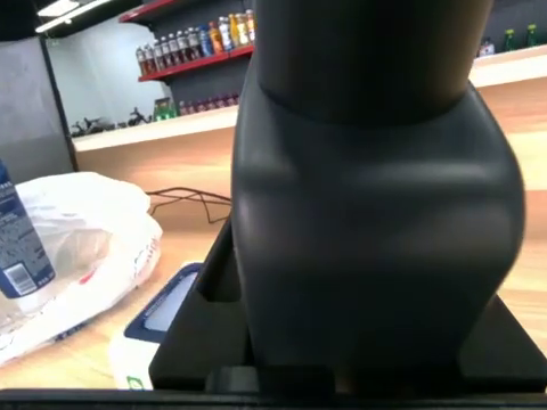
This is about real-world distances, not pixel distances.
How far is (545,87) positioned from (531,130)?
1.94 inches

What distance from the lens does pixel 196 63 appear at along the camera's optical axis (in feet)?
8.003

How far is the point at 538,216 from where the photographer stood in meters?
0.384

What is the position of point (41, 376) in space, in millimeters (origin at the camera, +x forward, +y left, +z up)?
(369, 218, -162)

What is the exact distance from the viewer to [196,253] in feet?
1.797

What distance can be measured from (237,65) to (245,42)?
0.165 meters

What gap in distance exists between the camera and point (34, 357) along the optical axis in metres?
0.402

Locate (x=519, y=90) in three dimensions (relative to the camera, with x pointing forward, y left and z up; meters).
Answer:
(0.398, -0.276, 0.129)

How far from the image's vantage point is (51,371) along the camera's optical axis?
0.372 metres

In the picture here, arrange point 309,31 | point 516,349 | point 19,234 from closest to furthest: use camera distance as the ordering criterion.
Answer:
point 309,31 → point 516,349 → point 19,234

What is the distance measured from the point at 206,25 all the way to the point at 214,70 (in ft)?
0.876

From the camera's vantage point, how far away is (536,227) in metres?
0.369

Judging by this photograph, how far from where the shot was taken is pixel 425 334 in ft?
0.194

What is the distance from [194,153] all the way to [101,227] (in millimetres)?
227

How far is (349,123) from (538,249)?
38.0 centimetres

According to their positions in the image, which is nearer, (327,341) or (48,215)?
(327,341)

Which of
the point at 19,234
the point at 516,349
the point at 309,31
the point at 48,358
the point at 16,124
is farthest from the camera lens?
the point at 16,124

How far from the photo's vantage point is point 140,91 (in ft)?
11.116

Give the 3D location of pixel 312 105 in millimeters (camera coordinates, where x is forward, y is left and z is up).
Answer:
(50, -5, 13)

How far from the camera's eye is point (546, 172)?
1.380 ft

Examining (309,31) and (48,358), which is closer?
(309,31)

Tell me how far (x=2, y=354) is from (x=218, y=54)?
227.9cm

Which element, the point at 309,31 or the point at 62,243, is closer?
the point at 309,31
